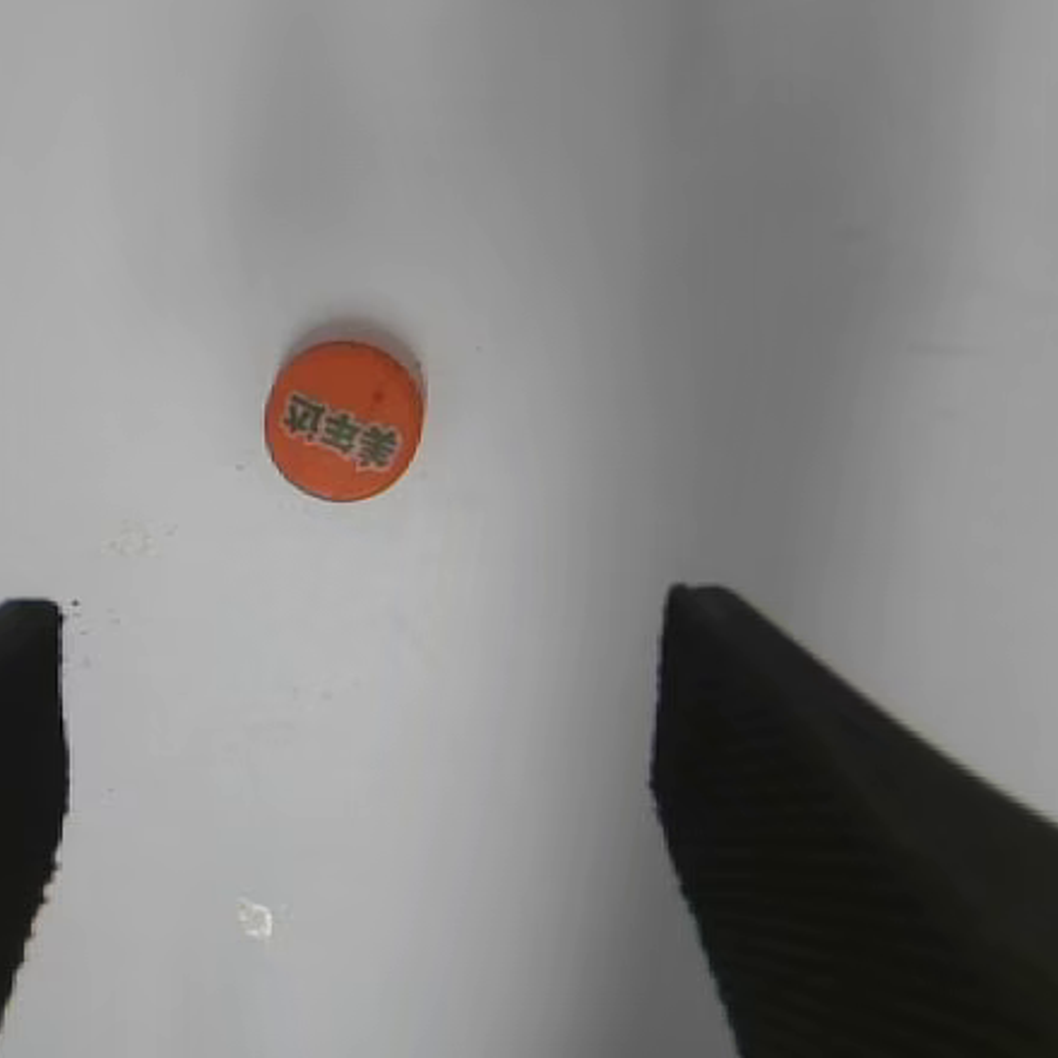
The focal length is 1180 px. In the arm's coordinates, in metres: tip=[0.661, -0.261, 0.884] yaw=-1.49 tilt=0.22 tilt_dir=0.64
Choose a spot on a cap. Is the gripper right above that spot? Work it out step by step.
Cap: pixel (349, 414)
Going straight down, the gripper lands at: (415, 452)
Offset right in the image ≈ -0.011 m
Offset up in the image ≈ 0.008 m
Image right, in the arm's axes = (cos(yaw), sin(yaw)) = (cos(-1.49), sin(-1.49)) = (0.081, -0.997)
Image up, in the arm's axes = (-sin(yaw), cos(yaw)) = (0.997, 0.081)
Move = offset right · image right + offset up · image up = -0.011 · (0.081, -0.997) + 0.008 · (0.997, 0.081) = (0.007, 0.012) m
Goal = tip + move = (0.661, -0.261) + (0.007, 0.012) = (0.668, -0.249) m
Length of the move = √(0.007² + 0.012²) = 0.014 m
Lined up (within 0.02 m)? 0.014 < 0.02, so yes
